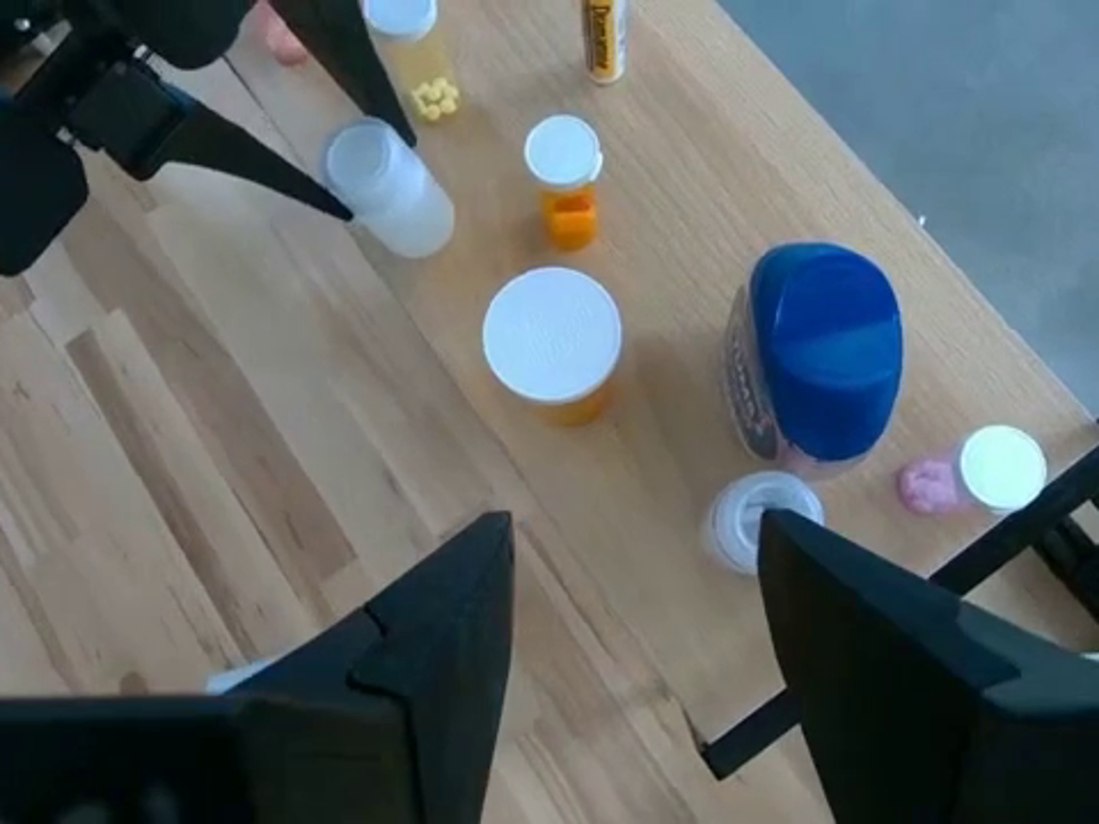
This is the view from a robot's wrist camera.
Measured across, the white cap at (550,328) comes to 0.044 m.
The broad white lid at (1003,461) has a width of 0.026 m.
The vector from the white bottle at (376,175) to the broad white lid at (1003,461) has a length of 0.232 m.
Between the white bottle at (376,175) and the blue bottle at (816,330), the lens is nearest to the blue bottle.
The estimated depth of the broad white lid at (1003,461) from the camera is 0.228 m.
